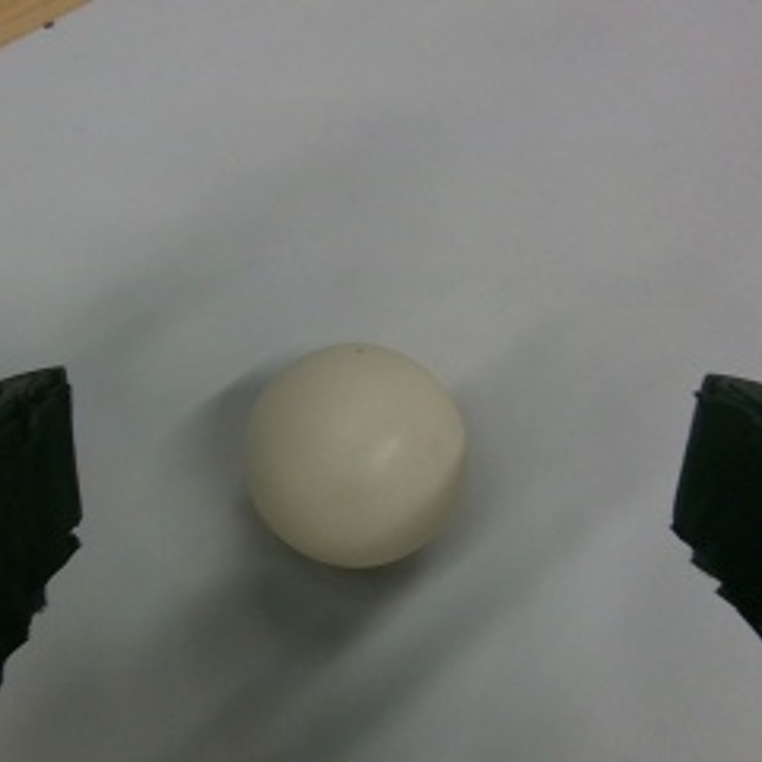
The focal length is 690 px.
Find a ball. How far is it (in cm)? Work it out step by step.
Location: (354, 446)
Endpoints: (357, 344), (357, 566)
Apparent size = 566 - 344 = 222 px
Physical size ≈ 3.8 cm
Depth = focal length · physical size / apparent size = 690 · 3.8 / 222 = 11.8 cm
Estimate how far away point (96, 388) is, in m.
0.148
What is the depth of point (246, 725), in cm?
12.8
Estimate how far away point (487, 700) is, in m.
0.132
